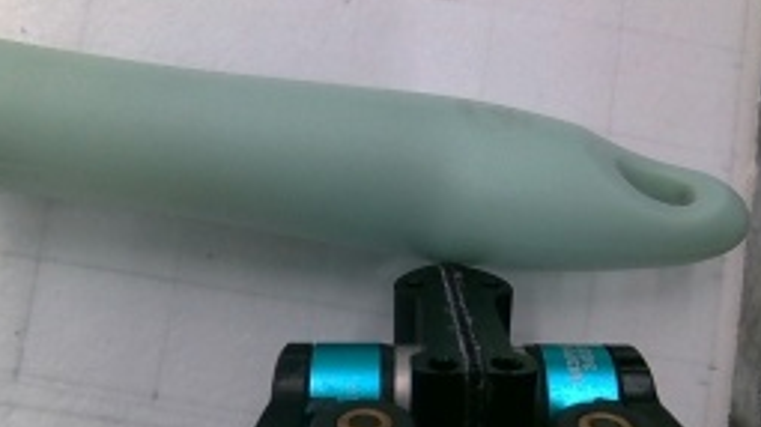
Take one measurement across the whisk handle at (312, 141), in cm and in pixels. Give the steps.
Actual size ≈ 2.4 cm
Endpoints: (299, 236), (321, 86)
Size in the image = sqrt((321 - 299)^2 + (236 - 86)^2) = 152 px
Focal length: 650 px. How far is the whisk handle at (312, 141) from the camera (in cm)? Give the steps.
Distance from the camera = focal length * actual size / size in the image = 650 * 2.4 / 152 = 10.3 cm
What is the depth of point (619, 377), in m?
0.078
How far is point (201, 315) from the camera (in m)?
0.111
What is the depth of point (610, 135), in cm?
11.7
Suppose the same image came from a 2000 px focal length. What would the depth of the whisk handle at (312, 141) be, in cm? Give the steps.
Distance from the camera = focal length * actual size / size in the image = 2000 * 2.4 / 152 = 31.6 cm
